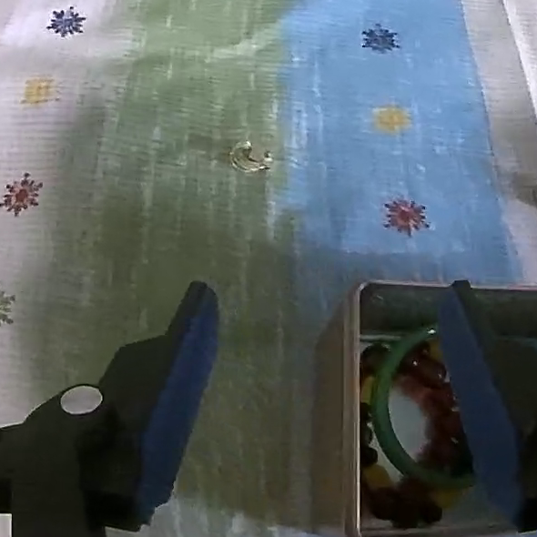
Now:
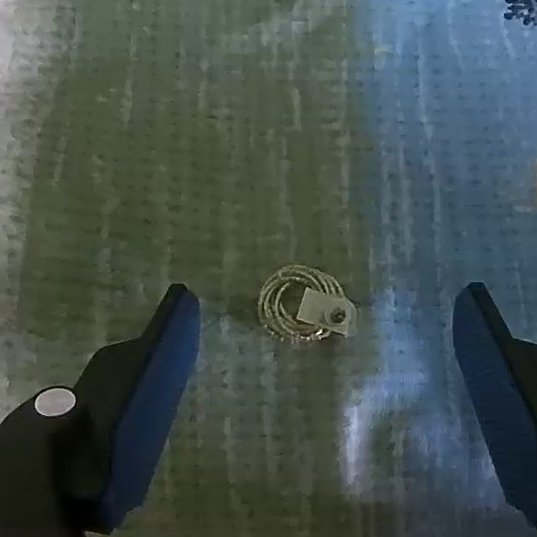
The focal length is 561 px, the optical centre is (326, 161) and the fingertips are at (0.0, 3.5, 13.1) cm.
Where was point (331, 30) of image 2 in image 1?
[271, 49]
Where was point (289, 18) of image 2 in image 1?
[250, 43]
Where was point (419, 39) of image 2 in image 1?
[315, 55]
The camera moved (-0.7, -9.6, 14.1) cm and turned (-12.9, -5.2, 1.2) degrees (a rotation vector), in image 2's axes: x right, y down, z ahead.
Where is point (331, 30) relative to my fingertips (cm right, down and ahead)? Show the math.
In image 1: (271, 49)
Lens distortion: small
Without the rotation = (271, 49) rotated by (12.9, 5.2, -1.2) degrees = (316, -89)
Shift in y = -89 - 30 = -119 px
Pixels from centre = -89 - 161 = -250 px
Depth = (focal length × move down - pixels from centre × move ahead) / shift = (561 × (-9.6) - (-250) × 14.1) / (-119) = (-5385.6 - (-3525)) / (-119) = -1860.6 / (-119) = 15.6 cm
Right of the camera = (x - centre x) × depth / focal length = (331 - 326) × 15.6 / 561 = 0.1 cm
Down from the camera = (y - centre y) × depth / focal length = (30 - 161) × 15.6 / 561 = -3.6 cm
Offset = (right, down, depth) - fingertips = (0.1, -3.6, 15.6) - (0.0, 3.5, 13.1) = (0.1, -7.1, 2.5) cm
Between the fingers? no
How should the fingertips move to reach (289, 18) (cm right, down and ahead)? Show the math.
In image 1: (250, 43)
Lens distortion: small
Without the rotation = (250, 43) rotated by (12.9, 5.2, -1.2) degrees = (294, -95)
Shift in y = -95 - 18 = -113 px
Pixels from centre = -95 - 161 = -256 px
Depth = (focal length × move down - pixels from centre × move ahead) / shift = (561 × (-9.6) - (-256) × 14.1) / (-113) = (-5385.6 - (-3609.6)) / (-113) = -1776 / (-113) = 15.7 cm
Right of the camera = (x - centre x) × depth / focal length = (289 - 326) × 15.7 / 561 = -1.0 cm
Down from the camera = (y - centre y) × depth / focal length = (18 - 161) × 15.7 / 561 = -4.0 cm
Offset = (right, down, depth) - fingertips = (-1.0, -4.0, 15.7) - (0.0, 3.5, 13.1) = (-1.0, -7.5, 2.6) cm
Between the fingers? no
